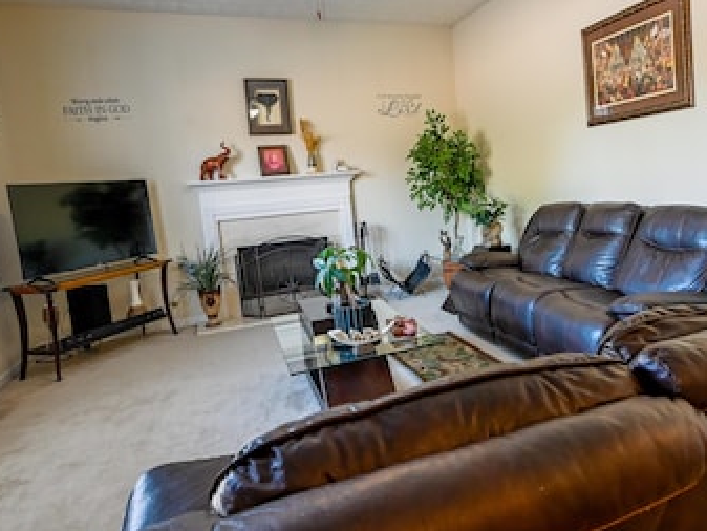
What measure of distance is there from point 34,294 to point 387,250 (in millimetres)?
2966

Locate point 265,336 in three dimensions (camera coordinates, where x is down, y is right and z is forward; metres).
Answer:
(0.56, -0.65, 4.53)

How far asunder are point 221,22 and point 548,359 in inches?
198

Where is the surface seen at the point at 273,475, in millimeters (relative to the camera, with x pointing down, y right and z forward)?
(259, -88, 708)

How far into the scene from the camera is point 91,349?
4.67 metres

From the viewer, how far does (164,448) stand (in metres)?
2.79

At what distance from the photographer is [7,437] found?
3194 mm

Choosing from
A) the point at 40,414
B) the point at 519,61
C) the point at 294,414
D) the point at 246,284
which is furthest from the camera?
the point at 246,284

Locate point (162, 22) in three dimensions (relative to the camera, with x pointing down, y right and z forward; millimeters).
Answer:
(-2194, -1626, 4900)

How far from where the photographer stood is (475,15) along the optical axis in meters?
5.00

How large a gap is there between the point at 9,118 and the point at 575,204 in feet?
15.1

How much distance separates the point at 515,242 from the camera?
16.3ft

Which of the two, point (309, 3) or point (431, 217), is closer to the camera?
point (309, 3)

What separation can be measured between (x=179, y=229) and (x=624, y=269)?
12.9 ft

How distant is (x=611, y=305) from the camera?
8.21ft

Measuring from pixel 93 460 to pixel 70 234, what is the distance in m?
2.15

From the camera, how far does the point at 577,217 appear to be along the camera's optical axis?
3547mm

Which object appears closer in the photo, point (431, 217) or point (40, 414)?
point (40, 414)

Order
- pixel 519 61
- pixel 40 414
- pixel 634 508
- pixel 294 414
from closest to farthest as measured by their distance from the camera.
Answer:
1. pixel 634 508
2. pixel 294 414
3. pixel 40 414
4. pixel 519 61

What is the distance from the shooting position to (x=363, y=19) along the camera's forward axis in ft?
16.9

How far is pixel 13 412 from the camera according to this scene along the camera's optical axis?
3.54 m

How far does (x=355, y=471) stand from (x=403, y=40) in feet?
17.8
